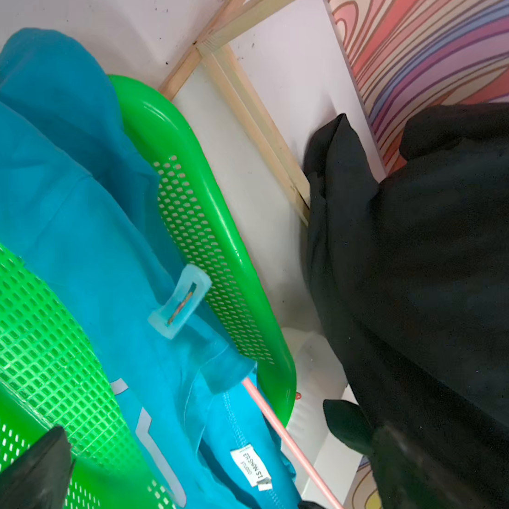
How close are the fingertips to the light blue plastic clothespin at pixel (180, 308), distance-wise (cm)? Roughly is fine.
~8 centimeters
